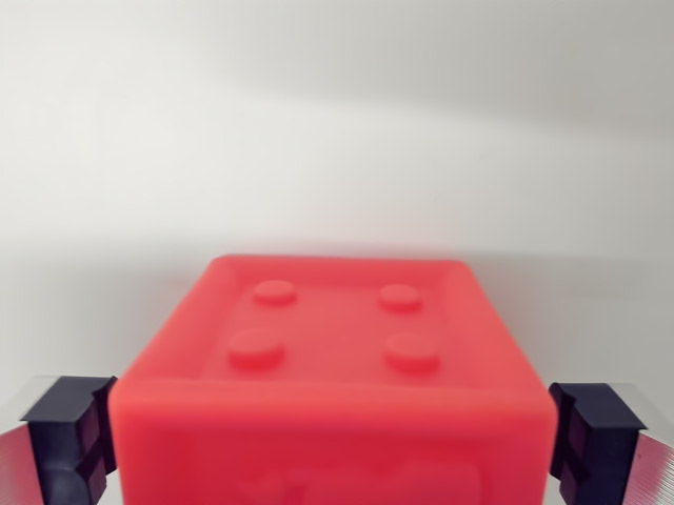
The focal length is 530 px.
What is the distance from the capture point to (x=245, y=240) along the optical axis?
0.368ft

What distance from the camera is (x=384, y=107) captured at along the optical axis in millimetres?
104

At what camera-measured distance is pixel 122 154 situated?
107 millimetres

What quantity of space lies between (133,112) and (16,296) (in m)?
0.049

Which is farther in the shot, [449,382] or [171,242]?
[171,242]

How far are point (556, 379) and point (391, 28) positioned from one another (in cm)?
8.3

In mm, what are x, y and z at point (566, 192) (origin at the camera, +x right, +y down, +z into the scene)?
(45, -13, 109)

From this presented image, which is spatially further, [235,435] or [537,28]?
[537,28]

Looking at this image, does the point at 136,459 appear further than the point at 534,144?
No

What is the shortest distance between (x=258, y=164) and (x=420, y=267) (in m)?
0.039

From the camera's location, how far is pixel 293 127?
0.346ft

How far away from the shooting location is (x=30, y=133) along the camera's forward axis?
0.348ft

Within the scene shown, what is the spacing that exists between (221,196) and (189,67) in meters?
0.025

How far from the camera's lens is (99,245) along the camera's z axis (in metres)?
0.113

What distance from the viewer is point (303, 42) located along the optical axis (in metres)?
0.101

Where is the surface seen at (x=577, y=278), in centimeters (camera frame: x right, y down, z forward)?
(4.9, 0.5, 11.4)

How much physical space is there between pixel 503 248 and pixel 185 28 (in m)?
0.076

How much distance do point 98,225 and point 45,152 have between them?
0.017 metres

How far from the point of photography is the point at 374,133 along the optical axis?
10.6 centimetres

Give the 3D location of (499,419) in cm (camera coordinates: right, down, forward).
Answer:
(2.0, 2.1, 6.8)

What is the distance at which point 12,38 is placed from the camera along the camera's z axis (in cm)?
10.1
